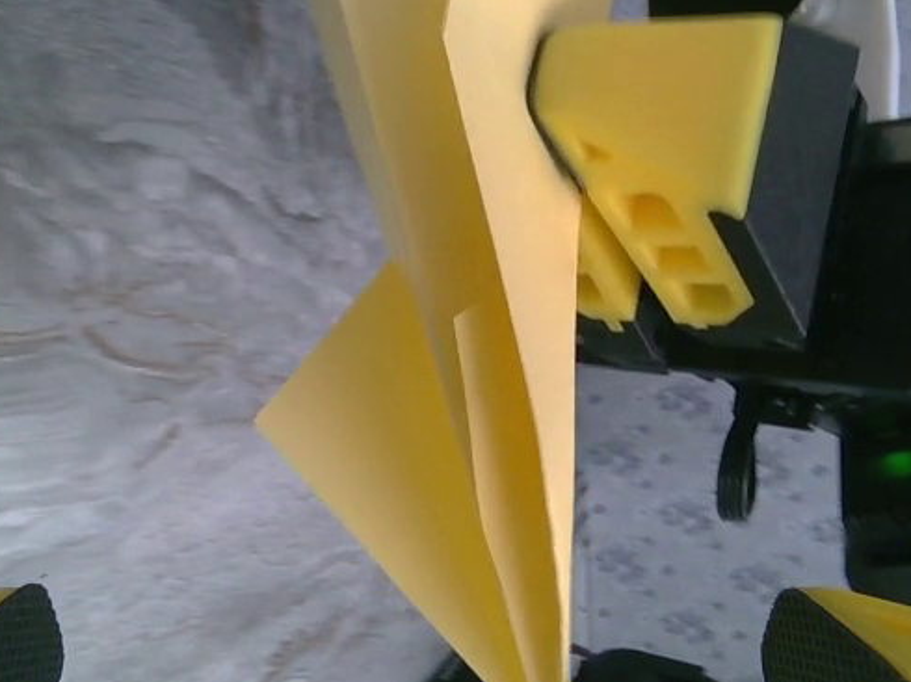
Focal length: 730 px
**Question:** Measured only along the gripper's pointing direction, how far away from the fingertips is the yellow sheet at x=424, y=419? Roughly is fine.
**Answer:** Estimated 5 centimetres.

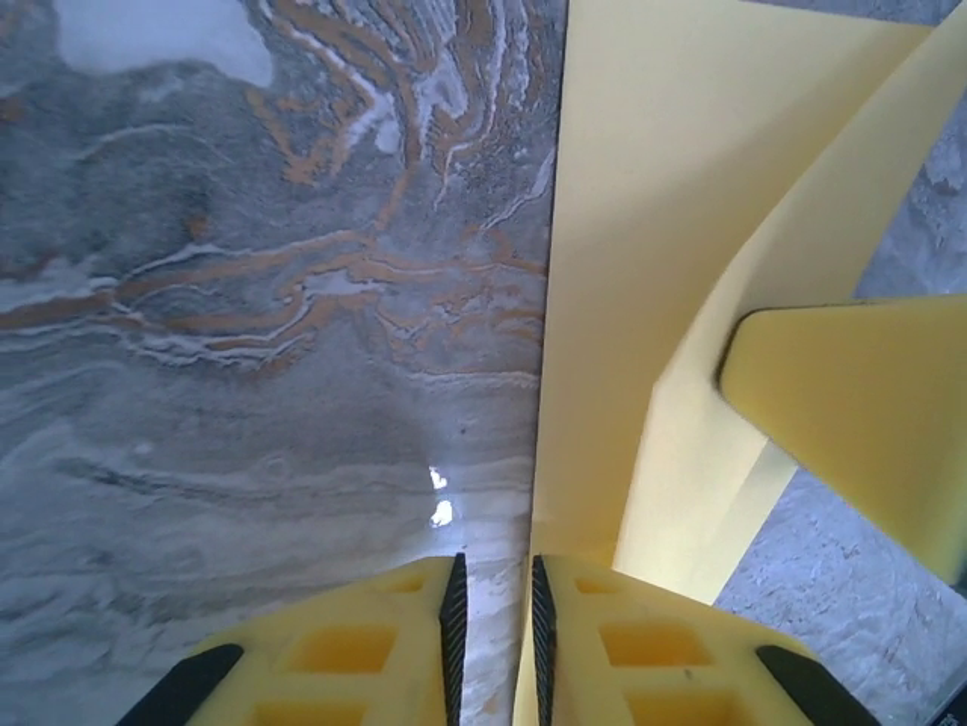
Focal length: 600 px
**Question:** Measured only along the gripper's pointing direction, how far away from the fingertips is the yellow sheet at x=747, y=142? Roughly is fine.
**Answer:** Estimated 6 centimetres.

